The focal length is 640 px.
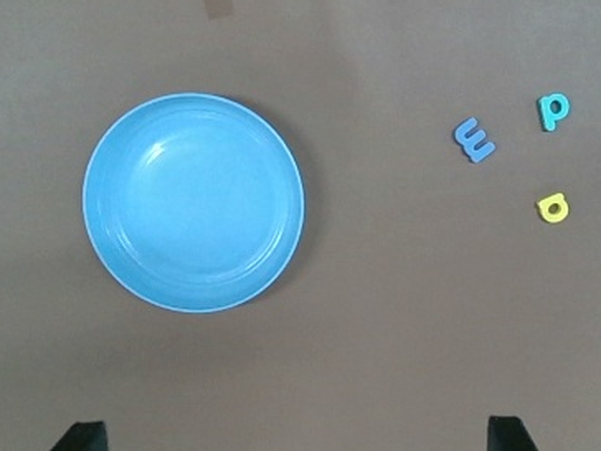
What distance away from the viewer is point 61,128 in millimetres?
599

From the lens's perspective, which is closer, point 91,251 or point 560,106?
point 560,106

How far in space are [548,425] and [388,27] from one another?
0.41 m

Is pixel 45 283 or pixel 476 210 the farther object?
pixel 45 283

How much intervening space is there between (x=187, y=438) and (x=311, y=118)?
33.6 cm

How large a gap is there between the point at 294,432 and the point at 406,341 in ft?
0.47

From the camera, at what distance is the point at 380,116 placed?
0.57 metres

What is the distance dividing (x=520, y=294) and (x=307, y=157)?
238 mm

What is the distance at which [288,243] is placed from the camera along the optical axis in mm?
583

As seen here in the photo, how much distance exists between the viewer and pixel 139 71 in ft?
1.91

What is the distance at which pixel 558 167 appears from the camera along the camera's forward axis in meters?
0.57

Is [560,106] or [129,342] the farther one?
[129,342]

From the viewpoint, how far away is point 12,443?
66.2 centimetres

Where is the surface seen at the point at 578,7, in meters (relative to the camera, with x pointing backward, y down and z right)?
(-0.542, -0.194, 0.247)

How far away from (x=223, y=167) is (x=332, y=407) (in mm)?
254

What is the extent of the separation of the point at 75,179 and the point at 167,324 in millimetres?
162

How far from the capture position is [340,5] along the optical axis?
558 mm

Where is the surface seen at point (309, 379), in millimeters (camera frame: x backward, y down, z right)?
(-627, 147, 10)

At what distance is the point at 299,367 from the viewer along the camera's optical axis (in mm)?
625

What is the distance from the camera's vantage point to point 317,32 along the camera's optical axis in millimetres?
564

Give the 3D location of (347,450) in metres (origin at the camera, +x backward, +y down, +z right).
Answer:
(-0.638, 0.220, 0.047)
